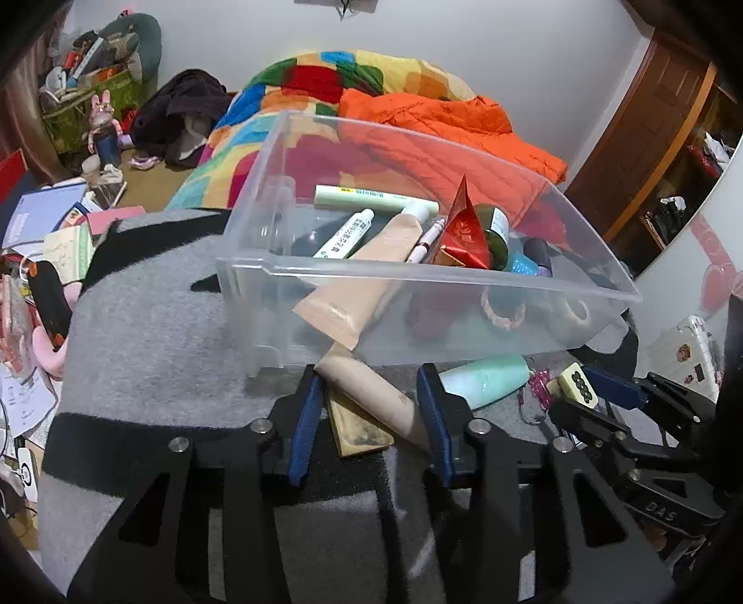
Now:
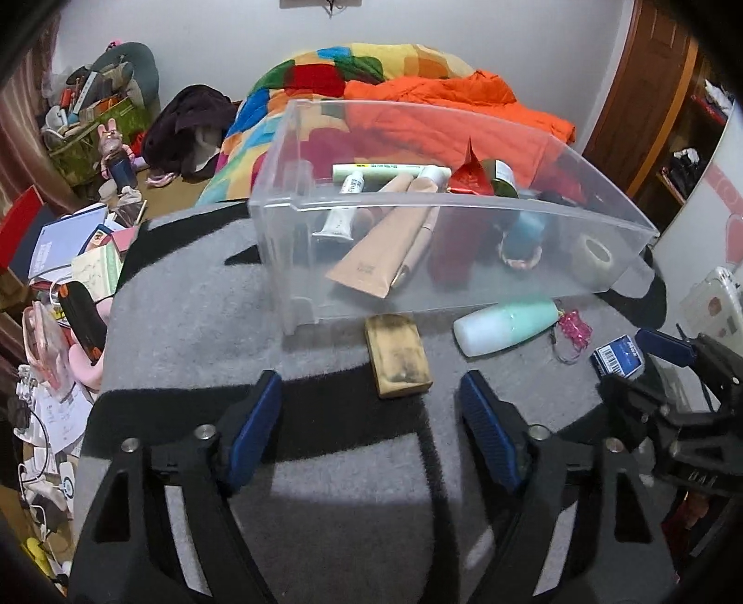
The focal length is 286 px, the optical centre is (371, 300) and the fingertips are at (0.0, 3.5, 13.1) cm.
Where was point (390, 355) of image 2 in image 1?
[352, 417]
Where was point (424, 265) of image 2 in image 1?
[400, 315]
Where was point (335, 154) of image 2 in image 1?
[322, 163]
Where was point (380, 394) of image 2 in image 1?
[341, 455]
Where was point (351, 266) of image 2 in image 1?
[322, 309]
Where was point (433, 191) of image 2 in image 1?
[417, 227]
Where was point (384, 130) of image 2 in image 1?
[375, 146]
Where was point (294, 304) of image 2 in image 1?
[258, 350]
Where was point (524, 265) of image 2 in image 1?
[508, 325]
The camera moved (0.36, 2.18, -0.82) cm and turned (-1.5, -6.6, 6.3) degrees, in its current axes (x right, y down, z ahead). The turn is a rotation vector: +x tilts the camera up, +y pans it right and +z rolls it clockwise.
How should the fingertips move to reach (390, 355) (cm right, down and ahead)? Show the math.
Match in image 1: (352, 417)
Lens distortion: too large to triangulate
Depth by eye ≈ 12.4 cm
Right of the camera = (x - centre x) · depth / focal length = (390 - 371) · 12.4 / 286 = 0.8 cm
Down from the camera = (y - centre y) · depth / focal length = (355 - 300) · 12.4 / 286 = 2.4 cm
From the fingertips = (right, down, depth) - fingertips = (0.8, 2.4, 12.4) - (0.0, 3.5, 13.1) = (0.8, -1.1, -0.7) cm
Between the fingers? maybe
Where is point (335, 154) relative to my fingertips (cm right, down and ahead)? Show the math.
Match in image 1: (322, 163)
Lens distortion: too large to triangulate
Depth by eye ≈ 21.7 cm
Right of the camera ≈ -3.0 cm
Down from the camera ≈ -12.3 cm
From the fingertips = (right, down, depth) - fingertips = (-3.0, -12.3, 21.7) - (0.0, 3.5, 13.1) = (-3.0, -15.8, 8.6) cm
Between the fingers? no
